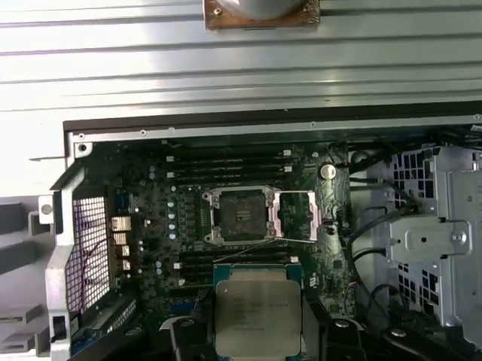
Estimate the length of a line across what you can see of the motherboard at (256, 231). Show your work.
Real size: about 27.6 cm
Endpoints: (129, 237), (342, 228)
Size in the image = sqrt((342 - 129)^2 + (237 - 228)^2) = 213 px
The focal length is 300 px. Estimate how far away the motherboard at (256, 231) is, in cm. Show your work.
Depth = focal length * real size / size in the image = 300 * 27.6 / 213 = 38.9 cm
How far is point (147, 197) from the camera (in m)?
0.388
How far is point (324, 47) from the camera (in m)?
0.414
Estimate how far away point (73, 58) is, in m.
0.409
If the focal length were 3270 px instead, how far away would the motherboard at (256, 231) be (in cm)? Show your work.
Depth = focal length * real size / size in the image = 3270 * 27.6 / 213 = 423.7 cm
